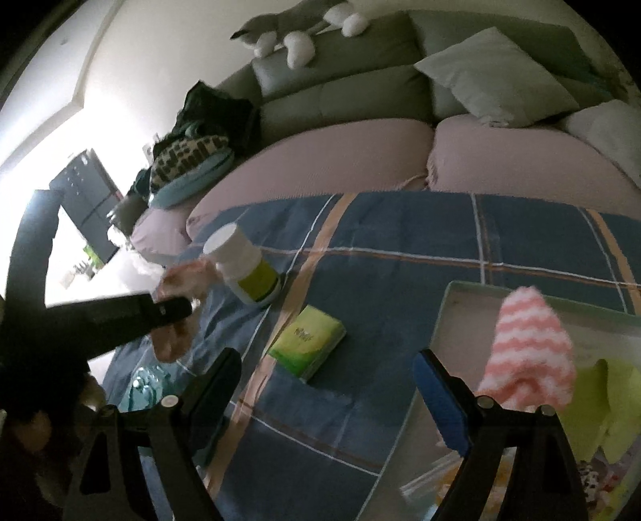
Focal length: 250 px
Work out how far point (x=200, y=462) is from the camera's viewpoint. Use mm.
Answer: The depth is 180 millimetres.
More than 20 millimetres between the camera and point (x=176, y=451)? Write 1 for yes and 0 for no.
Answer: 1
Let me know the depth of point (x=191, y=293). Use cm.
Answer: Around 18.9 centimetres.
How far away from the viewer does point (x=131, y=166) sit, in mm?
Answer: That's 1822 millimetres.
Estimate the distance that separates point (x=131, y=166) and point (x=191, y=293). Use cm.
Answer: 285.9 centimetres or so.
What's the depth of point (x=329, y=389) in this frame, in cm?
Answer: It's roughly 20.4 centimetres from the lens.
